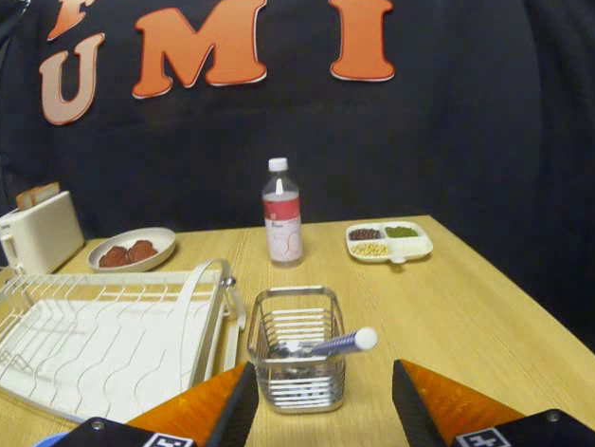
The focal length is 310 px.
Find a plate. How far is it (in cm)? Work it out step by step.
Pixel: (369, 250)
Edge pixels: (346, 244), (429, 238)
Apparent size = sqrt((429 - 346)^2 + (244 - 238)^2) = 83 px
True size ≈ 15.2 cm
Distance = focal length * true size / apparent size = 310 * 15.2 / 83 = 56.8 cm
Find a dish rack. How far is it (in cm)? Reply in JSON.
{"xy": [95, 343], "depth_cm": 29.0}
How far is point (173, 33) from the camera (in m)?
0.53
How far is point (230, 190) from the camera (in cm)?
72.5
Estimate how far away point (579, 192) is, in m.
0.49
